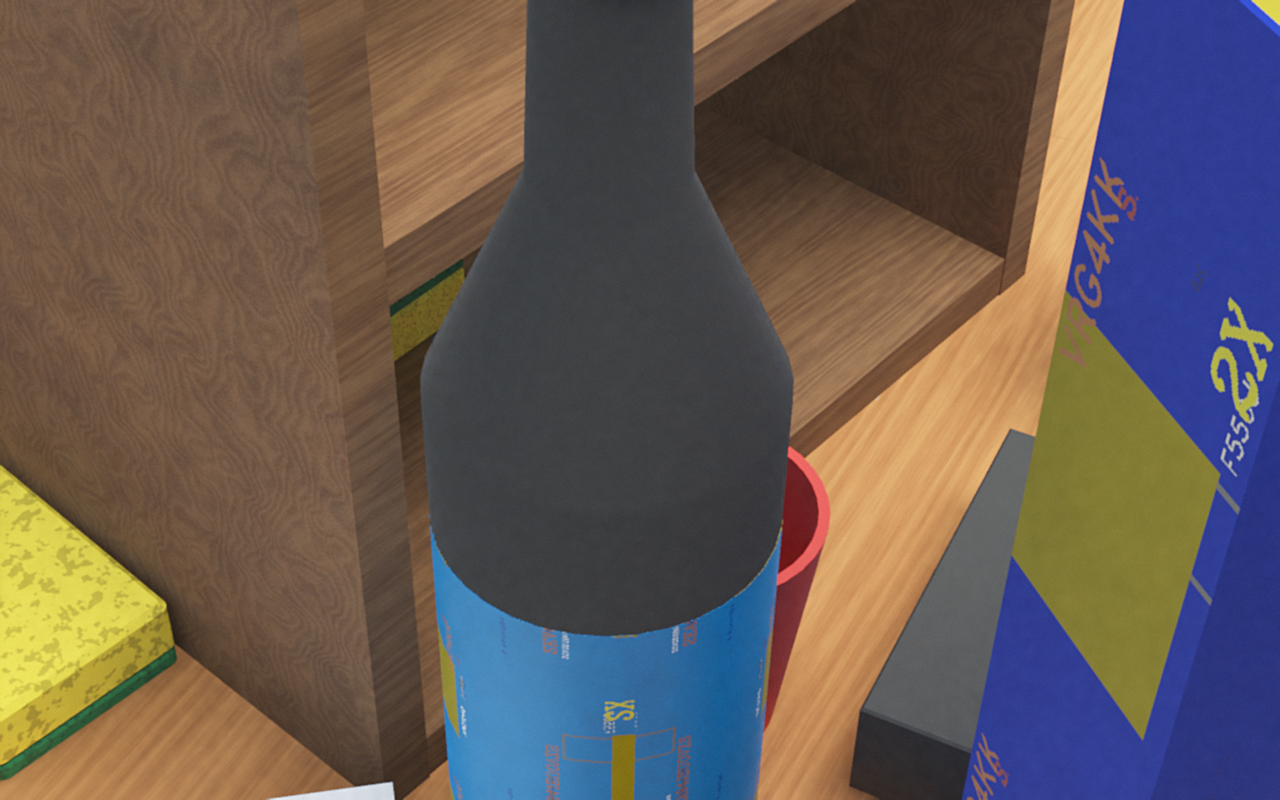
The camera is separated from the surface at <174, 674> by 0.598 m.
Of the pair the surface at <1014, 764> and the surface at <1205, 101>, the one farther out is the surface at <1014, 764>.
Checking the surface at <402, 693> against the surface at <1065, 318>, the farther from the camera turns out to be the surface at <402, 693>.
